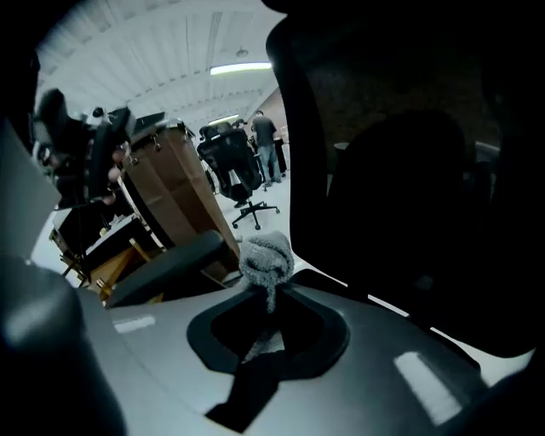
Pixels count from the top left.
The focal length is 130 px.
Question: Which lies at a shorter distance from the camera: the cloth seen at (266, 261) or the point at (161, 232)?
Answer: cloth seen at (266, 261)

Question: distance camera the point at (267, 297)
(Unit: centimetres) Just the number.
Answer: 9.6

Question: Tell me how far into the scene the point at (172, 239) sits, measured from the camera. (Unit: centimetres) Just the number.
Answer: 52.8

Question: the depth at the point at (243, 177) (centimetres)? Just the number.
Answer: 130.8

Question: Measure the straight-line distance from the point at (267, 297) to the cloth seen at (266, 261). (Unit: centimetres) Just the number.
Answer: 3.2

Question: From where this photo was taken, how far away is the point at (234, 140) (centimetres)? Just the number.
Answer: 109.2

